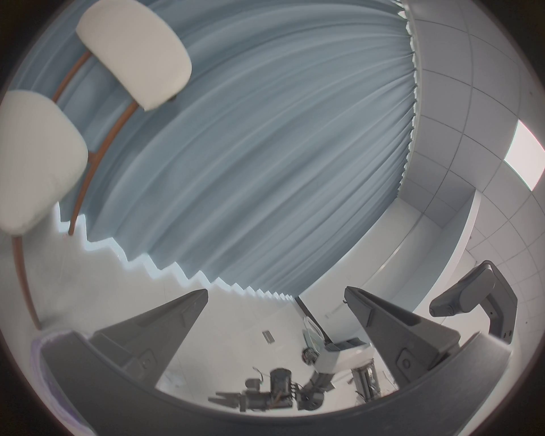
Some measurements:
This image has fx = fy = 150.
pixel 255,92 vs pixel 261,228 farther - pixel 261,228
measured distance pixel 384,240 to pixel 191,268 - 2858 millimetres
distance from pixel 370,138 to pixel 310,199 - 712 millimetres
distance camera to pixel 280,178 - 795 millimetres
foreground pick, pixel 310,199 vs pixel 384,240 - pixel 310,199
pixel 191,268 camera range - 795 millimetres
